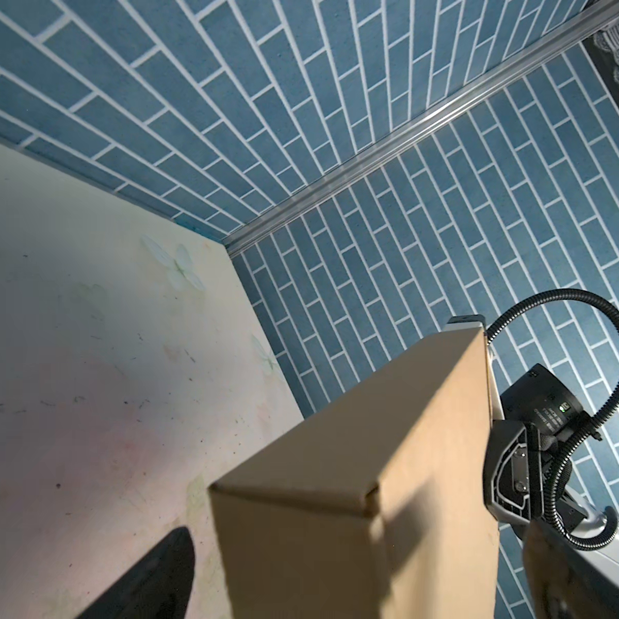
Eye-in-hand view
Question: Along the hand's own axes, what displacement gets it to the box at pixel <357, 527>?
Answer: 0.1 cm to the right, 2.9 cm up, 1.8 cm back

